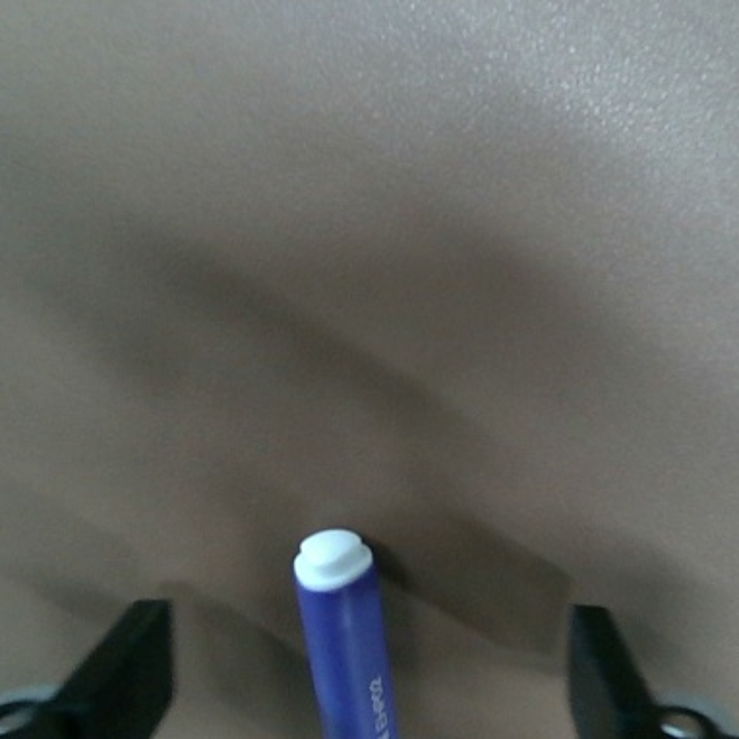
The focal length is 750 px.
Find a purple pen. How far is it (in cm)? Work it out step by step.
Pixel: (337, 573)
Endpoints: (312, 673), (388, 661)
Size in the image = sqrt((388 - 312)**2 + (673 - 661)**2) = 77 px
Real size ~ 1.5 cm
Distance from the camera = focal length * real size / size in the image = 750 * 1.5 / 77 = 14.6 cm
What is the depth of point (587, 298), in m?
0.125
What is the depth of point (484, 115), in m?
0.117
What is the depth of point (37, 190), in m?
0.125
